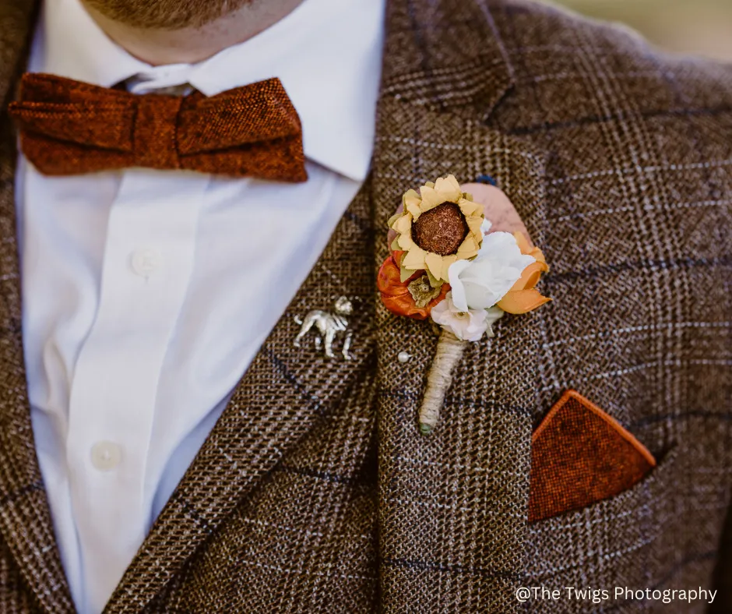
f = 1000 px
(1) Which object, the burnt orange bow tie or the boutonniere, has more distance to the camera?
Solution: The burnt orange bow tie
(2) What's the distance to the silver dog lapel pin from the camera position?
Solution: Roughly 412 millimetres
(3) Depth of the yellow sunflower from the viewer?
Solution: Roughly 374 millimetres
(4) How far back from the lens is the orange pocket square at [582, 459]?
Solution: Roughly 418 millimetres
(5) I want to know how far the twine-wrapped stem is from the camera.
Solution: Roughly 397 millimetres
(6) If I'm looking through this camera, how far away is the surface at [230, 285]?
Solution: Roughly 439 millimetres
